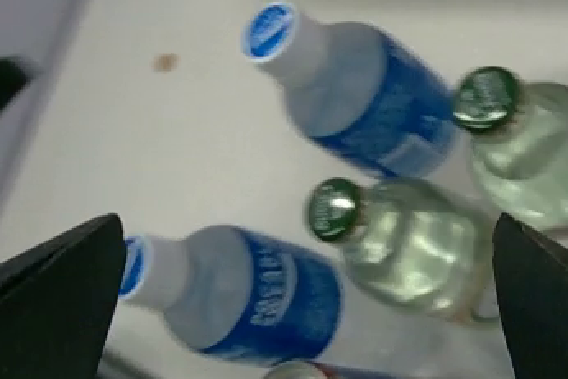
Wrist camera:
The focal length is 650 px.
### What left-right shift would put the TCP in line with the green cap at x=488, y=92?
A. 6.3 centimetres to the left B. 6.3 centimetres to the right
B

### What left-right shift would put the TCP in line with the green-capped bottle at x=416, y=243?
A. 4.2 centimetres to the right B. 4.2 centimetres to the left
A

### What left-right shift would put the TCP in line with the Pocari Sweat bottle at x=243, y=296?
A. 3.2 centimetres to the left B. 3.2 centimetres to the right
A

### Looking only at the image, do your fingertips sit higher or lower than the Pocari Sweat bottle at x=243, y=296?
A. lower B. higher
B

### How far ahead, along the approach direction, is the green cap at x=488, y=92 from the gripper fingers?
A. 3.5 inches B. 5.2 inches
A

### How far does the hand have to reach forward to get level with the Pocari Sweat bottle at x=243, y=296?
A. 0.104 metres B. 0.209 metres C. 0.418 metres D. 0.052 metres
D

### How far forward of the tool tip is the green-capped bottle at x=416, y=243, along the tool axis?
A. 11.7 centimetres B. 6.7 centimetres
B

